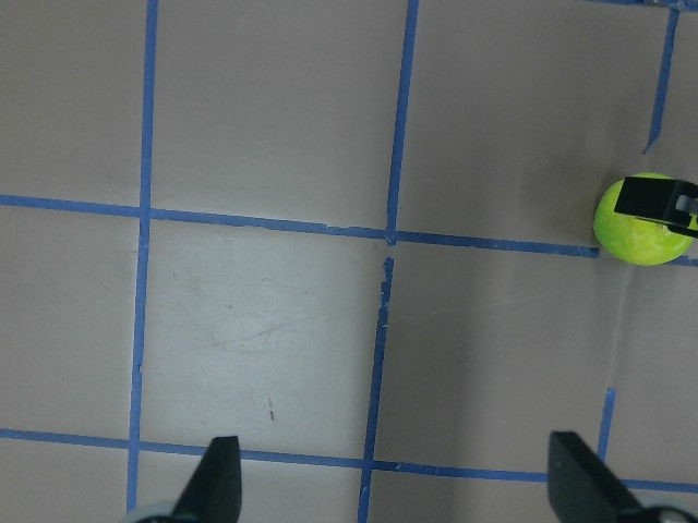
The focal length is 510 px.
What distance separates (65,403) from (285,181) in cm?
31.3

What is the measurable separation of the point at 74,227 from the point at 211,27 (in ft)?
0.75

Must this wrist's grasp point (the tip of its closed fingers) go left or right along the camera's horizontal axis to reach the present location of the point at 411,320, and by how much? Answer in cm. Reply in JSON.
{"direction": "right", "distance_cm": 4.7}

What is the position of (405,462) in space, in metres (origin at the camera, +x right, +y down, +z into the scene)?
(0.054, 0.203, 0.517)

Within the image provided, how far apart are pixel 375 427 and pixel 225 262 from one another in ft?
0.73

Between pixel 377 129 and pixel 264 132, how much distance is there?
4.19 inches

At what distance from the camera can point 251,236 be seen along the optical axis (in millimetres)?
487

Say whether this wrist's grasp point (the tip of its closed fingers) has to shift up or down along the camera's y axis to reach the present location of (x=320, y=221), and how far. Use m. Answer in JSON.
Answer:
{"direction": "up", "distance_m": 0.098}

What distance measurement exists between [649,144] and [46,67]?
569 mm

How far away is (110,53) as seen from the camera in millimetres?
465

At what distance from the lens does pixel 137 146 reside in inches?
18.71

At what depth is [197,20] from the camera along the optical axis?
462 millimetres

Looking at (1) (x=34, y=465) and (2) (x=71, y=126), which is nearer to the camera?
(2) (x=71, y=126)

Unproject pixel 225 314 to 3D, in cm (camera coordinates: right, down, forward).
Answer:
(-12.4, 5.0, 49.6)

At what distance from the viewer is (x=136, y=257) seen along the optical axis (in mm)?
488

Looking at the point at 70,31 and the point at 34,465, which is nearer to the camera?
the point at 70,31

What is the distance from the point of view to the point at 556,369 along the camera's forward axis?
0.51 meters

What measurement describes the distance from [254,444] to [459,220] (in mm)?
303

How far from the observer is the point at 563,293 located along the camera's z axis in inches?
19.56

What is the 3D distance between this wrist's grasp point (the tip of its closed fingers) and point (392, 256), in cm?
33.8

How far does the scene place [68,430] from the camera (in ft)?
1.67

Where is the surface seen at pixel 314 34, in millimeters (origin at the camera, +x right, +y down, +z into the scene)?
(-34, -211, 464)

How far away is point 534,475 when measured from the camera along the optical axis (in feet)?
1.71

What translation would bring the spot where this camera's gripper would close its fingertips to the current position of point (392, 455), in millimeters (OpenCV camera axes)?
(29, 139, 356)
